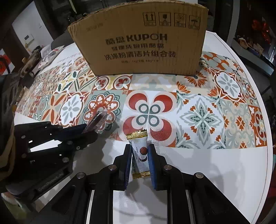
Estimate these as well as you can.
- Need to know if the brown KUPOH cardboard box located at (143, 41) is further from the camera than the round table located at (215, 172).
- yes
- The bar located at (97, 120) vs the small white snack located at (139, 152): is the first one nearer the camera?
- no
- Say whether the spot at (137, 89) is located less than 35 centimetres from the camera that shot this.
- yes
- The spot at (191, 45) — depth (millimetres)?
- 127 millimetres
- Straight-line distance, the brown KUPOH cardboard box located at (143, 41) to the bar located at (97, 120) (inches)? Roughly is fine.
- 6 inches
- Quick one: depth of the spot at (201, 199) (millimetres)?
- 42 millimetres
